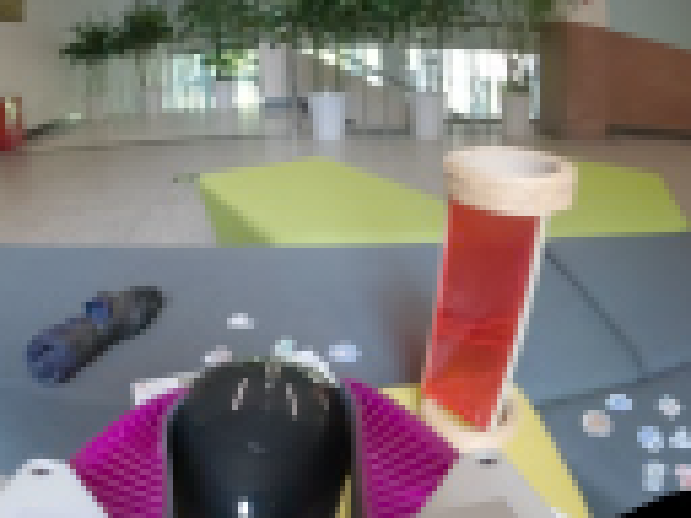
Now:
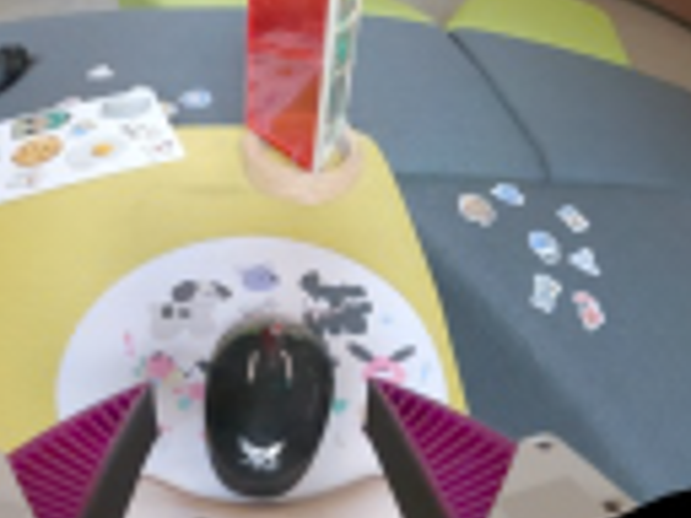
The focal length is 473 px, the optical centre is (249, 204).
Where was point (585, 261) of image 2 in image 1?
[682, 440]
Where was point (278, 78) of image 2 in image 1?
[465, 359]
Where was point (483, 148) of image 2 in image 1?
[592, 363]
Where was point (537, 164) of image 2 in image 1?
[634, 363]
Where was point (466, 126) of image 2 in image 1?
[576, 346]
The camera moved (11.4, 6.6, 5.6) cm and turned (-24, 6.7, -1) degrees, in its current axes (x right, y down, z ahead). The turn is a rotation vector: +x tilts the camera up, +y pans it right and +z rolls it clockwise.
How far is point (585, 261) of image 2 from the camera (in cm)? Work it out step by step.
Same point in image 1: (682, 440)
Lens distortion: too large to triangulate
Depth by eye ≈ 37.4 cm
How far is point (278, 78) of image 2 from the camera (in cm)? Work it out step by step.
Same point in image 1: (465, 359)
Lens distortion: too large to triangulate
Depth by eye ≈ 33.6 cm
